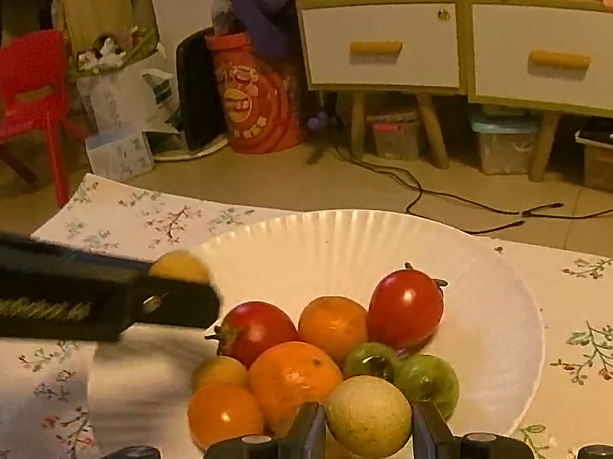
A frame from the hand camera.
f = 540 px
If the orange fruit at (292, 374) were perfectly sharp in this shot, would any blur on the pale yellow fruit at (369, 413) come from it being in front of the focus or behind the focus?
In front of the focus.
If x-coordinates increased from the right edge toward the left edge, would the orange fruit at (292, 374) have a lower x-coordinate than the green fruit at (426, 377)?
No.
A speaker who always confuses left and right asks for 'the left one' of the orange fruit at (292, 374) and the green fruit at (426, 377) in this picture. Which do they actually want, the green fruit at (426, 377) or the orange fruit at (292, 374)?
The green fruit.
